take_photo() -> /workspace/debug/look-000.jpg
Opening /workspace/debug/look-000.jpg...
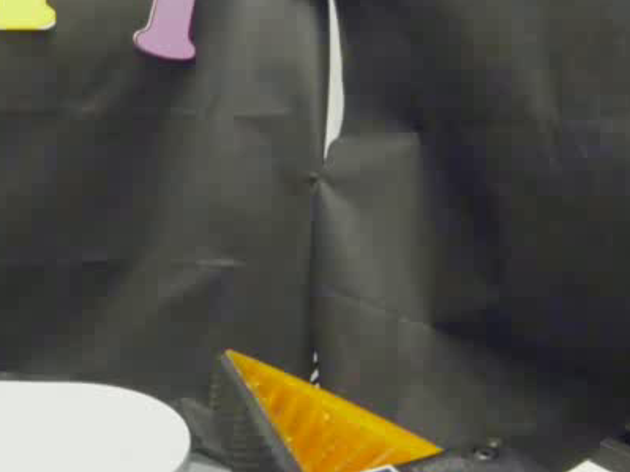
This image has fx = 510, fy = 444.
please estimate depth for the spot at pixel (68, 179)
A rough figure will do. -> 102 centimeters
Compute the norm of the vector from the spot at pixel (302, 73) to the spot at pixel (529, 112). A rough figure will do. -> 60 centimeters
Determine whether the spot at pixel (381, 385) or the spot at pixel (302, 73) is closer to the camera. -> the spot at pixel (381, 385)
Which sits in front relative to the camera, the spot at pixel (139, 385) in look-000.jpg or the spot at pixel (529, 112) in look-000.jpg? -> the spot at pixel (529, 112) in look-000.jpg
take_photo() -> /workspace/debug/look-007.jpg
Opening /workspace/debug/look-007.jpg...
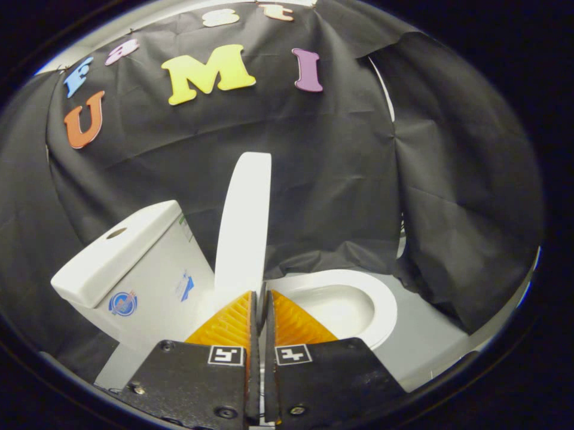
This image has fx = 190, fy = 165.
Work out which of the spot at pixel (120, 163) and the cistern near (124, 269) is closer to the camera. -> the cistern near (124, 269)
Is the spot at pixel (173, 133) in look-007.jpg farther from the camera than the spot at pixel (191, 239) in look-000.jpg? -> nope
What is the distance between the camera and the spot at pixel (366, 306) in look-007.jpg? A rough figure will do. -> 42 centimeters
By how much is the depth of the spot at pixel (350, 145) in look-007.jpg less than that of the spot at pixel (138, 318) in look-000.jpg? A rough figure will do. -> 30 centimeters
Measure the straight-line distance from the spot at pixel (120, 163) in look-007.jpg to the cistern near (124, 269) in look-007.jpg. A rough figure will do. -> 86 centimeters
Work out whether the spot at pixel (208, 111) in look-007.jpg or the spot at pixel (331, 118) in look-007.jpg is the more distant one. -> the spot at pixel (331, 118) in look-007.jpg
